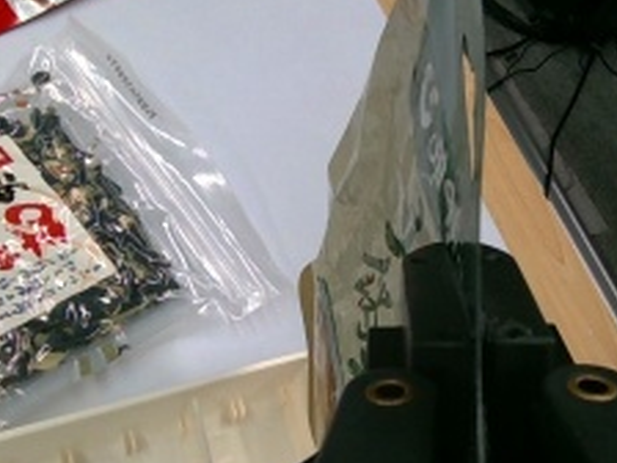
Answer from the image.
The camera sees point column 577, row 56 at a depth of 65.6 in.
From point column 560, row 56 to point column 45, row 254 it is 65.4 in.
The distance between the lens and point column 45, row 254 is 12.5 in.
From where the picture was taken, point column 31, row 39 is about 15.7 in away.
